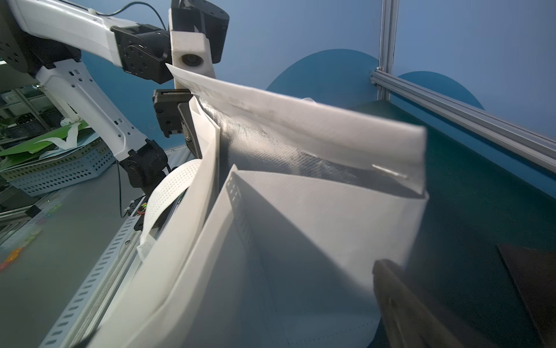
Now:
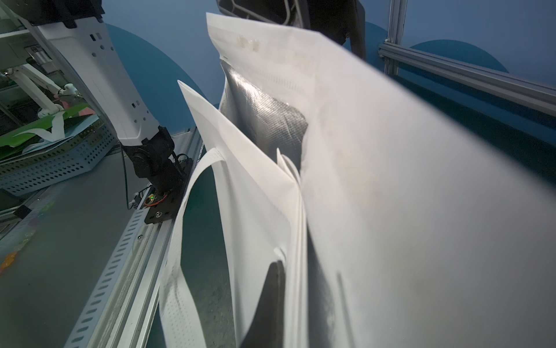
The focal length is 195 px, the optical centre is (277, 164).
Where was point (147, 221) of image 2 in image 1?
[136, 228]
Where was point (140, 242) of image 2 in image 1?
[126, 247]
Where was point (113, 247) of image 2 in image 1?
[103, 250]
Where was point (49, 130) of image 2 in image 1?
[64, 139]
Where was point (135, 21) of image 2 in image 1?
hidden
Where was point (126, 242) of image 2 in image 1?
[115, 246]
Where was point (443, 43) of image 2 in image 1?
[426, 75]
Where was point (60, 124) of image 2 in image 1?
[74, 134]
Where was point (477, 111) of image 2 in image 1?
[457, 141]
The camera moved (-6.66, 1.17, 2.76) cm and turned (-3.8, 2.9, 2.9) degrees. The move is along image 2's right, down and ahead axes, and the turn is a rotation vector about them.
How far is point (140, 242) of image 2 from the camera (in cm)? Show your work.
Same point in image 1: (126, 247)
Lens distortion: small, but non-square pixels can throw off triangulation
Depth ~ 40.1 cm
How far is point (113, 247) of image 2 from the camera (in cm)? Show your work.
Same point in image 1: (103, 250)
Lens distortion: small, but non-square pixels can throw off triangulation
Depth ~ 40.9 cm
